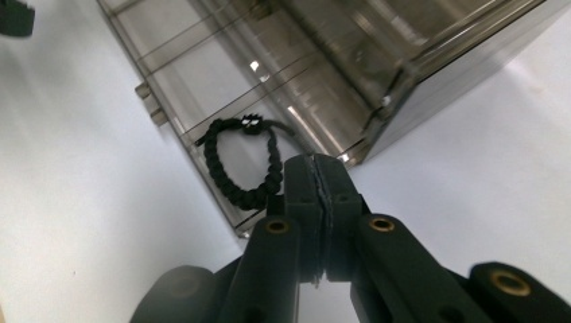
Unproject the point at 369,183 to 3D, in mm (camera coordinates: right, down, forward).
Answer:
(56, 15, 192)

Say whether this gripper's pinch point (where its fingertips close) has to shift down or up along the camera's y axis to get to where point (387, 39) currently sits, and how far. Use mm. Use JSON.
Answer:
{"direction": "up", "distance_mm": 51}

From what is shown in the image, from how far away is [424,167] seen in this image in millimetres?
193

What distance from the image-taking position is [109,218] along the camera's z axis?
197 millimetres

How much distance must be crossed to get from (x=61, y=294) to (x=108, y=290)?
0.03 metres

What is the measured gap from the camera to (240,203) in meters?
0.17

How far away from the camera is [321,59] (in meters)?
0.16

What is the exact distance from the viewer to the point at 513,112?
202 millimetres

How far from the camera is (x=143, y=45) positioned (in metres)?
0.24

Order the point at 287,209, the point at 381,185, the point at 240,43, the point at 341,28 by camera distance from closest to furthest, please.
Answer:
the point at 287,209 < the point at 341,28 < the point at 381,185 < the point at 240,43

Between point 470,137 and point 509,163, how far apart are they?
0.03 m

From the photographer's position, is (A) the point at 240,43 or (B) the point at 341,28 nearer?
(B) the point at 341,28

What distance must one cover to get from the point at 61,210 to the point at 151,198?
0.06 meters

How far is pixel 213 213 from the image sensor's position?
19.3 centimetres

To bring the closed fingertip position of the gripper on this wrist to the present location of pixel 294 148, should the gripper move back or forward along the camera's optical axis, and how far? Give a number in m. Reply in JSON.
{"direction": "forward", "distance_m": 0.090}

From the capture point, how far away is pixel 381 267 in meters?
0.06

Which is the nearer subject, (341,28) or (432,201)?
(341,28)

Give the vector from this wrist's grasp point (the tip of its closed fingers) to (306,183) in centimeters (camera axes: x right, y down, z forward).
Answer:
(-0.3, 0.0, -2.6)

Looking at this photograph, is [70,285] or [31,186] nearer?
[70,285]

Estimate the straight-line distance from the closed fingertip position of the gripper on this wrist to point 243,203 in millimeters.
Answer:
66

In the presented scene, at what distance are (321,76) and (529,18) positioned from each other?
0.12 meters

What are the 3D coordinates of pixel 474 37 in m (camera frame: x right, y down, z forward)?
(0.068, -0.045, 0.105)

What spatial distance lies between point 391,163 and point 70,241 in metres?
0.22

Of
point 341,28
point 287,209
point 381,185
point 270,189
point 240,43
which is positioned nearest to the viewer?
point 287,209

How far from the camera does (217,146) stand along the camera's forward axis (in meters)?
0.21

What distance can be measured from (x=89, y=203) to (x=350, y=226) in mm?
197

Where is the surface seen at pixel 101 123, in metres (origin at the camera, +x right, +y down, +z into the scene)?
(-0.138, -0.029, 0.218)
